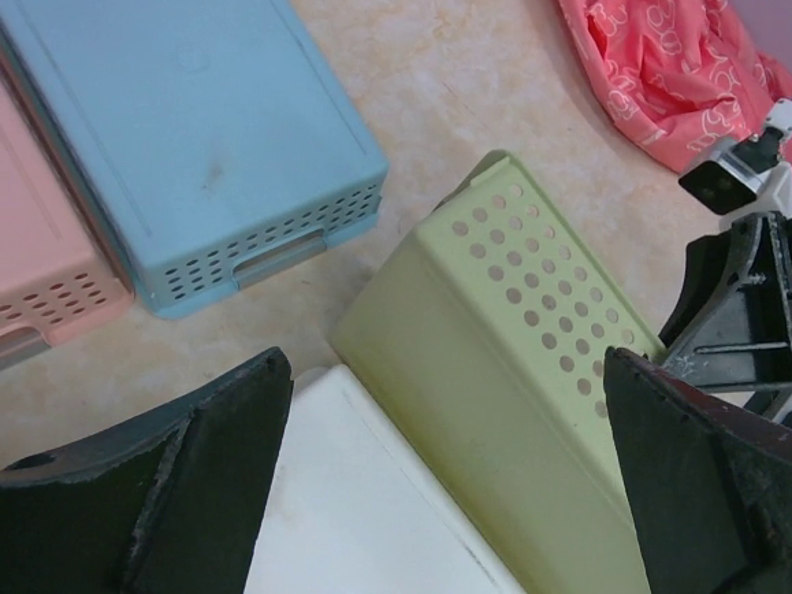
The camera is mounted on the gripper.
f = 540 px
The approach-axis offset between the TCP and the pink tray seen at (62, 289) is 13.5 cm.
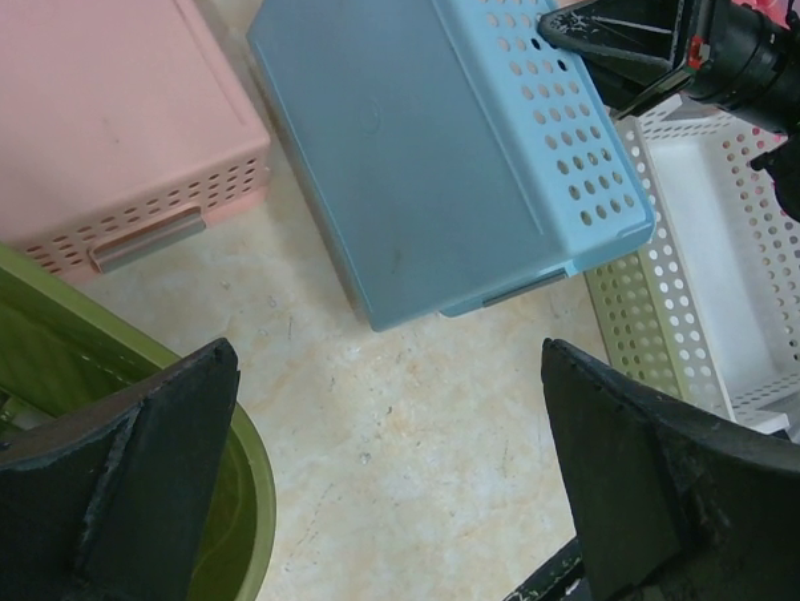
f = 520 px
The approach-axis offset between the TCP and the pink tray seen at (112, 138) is 19.2 cm.
